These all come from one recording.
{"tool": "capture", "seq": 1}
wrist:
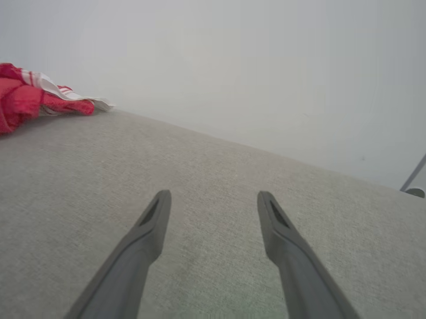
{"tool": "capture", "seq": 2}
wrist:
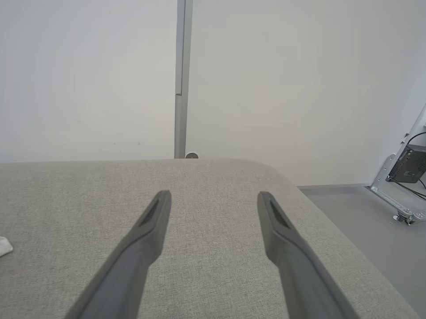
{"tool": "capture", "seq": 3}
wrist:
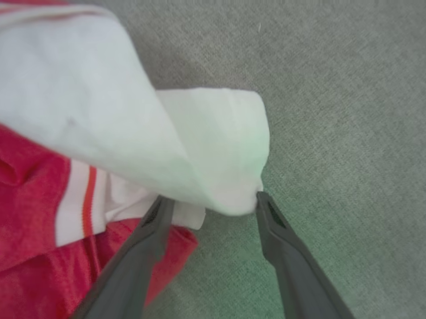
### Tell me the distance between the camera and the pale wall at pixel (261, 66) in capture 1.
approx. 502 mm

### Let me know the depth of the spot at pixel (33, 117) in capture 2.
approx. 529 mm

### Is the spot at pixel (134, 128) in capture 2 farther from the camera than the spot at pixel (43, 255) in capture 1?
yes

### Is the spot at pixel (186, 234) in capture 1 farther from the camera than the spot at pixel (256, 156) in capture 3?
yes

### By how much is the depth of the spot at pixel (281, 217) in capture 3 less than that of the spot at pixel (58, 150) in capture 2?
492 mm

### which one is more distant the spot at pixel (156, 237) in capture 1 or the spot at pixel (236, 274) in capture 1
the spot at pixel (236, 274) in capture 1

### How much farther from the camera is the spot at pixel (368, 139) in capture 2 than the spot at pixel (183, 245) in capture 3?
797 mm

